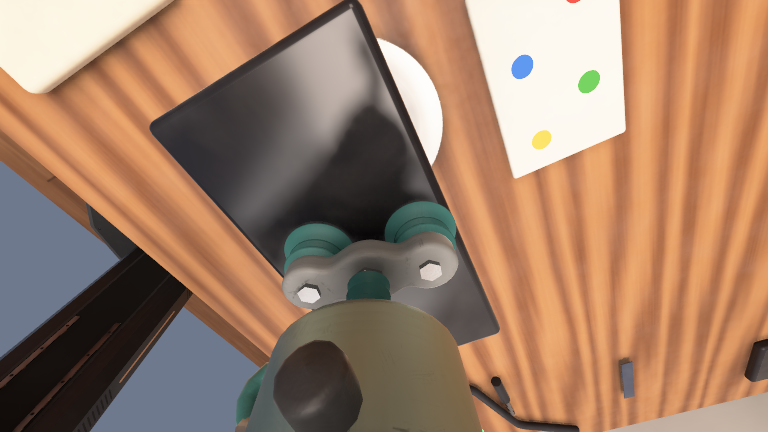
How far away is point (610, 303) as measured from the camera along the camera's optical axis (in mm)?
472

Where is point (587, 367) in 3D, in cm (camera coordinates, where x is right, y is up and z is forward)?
(41.0, -30.6, 56.5)

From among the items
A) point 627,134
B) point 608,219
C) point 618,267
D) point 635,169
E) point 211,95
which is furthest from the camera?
point 618,267

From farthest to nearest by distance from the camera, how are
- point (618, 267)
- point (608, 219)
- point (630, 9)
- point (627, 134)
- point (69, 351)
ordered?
point (69, 351), point (618, 267), point (608, 219), point (627, 134), point (630, 9)

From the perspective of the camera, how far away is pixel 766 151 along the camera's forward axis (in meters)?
0.345

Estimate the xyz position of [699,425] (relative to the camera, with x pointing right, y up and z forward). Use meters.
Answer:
(0.856, -0.568, 0.760)

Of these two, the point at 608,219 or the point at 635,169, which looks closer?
the point at 635,169

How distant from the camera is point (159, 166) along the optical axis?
0.326m

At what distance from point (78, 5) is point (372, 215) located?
12.76 inches

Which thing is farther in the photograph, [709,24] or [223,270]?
[223,270]

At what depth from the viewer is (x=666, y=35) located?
27.9 cm

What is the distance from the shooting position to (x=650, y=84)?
11.87 inches

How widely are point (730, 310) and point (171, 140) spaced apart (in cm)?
81.5

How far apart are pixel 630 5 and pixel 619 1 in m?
0.018

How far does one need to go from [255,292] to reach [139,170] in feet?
0.715

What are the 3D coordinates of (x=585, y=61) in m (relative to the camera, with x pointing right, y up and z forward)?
(0.202, 0.155, 0.281)

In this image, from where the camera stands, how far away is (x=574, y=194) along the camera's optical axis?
0.365m

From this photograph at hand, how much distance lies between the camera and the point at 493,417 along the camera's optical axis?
0.653 m

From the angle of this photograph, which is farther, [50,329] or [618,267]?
[50,329]

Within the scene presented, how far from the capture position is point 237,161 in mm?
109

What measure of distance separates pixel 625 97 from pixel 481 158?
16.3cm

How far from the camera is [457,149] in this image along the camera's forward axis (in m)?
0.329

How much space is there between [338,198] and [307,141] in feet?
0.086
